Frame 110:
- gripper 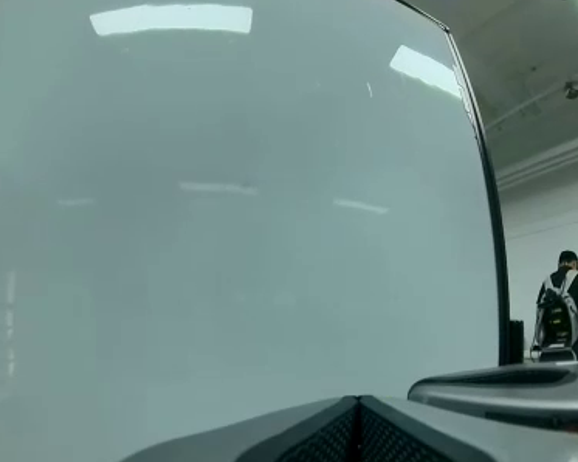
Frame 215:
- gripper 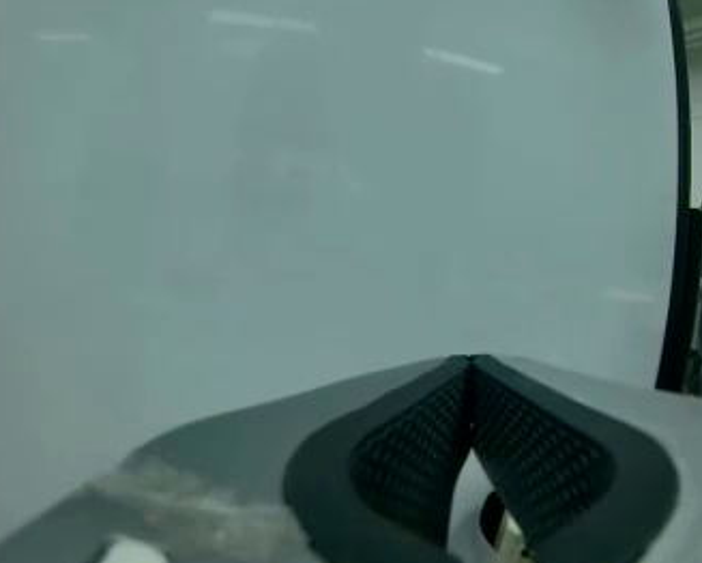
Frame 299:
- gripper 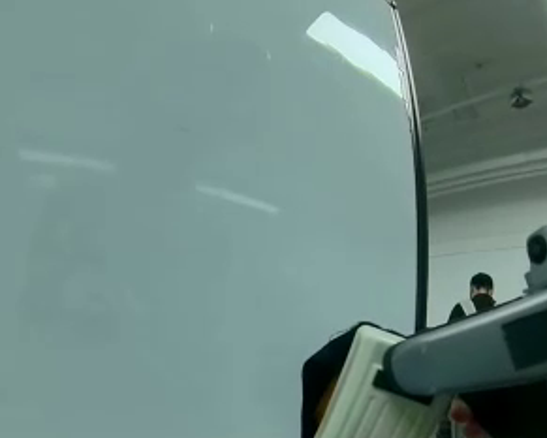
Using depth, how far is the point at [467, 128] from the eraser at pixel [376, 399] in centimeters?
The 3D distance between the point at [467, 128] and the eraser at pixel [376, 399] comes to 399.7 cm.

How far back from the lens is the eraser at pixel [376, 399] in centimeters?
The picture puts the eraser at pixel [376, 399] at a depth of 10.0 cm.

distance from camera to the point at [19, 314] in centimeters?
From where the picture was taken, the point at [19, 314] is about 9.9 cm away.

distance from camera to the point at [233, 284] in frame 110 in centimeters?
The camera depth at the point at [233, 284] in frame 110 is 14.9 cm.

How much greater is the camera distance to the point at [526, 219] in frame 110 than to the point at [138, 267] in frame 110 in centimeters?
The offset in depth of the point at [526, 219] in frame 110 relative to the point at [138, 267] in frame 110 is 206.0 cm.

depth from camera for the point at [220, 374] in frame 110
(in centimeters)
The range from the camera to the point at [220, 374] in frame 110 is 13.0 cm.

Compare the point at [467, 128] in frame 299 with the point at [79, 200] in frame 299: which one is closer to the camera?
Of the point at [467, 128] in frame 299 and the point at [79, 200] in frame 299, nearest the camera position is the point at [79, 200] in frame 299.

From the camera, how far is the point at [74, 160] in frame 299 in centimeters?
The z-distance from the camera to the point at [74, 160] in frame 299 is 13.8 cm.

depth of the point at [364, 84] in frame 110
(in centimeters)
Relative to the camera, the point at [364, 84] in frame 110 sits at a depth of 22.3 cm.

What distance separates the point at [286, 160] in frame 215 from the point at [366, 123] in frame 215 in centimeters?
The point at [286, 160] in frame 215 and the point at [366, 123] in frame 215 sit about 3.8 cm from each other.

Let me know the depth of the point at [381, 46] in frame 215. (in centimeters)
The depth of the point at [381, 46] in frame 215 is 12.5 cm.

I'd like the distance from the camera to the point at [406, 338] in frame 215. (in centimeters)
The range from the camera to the point at [406, 338] in frame 215 is 16.3 cm.

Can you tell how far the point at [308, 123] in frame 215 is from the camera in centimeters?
The distance between the camera and the point at [308, 123] in frame 215 comes out to 13.1 cm.

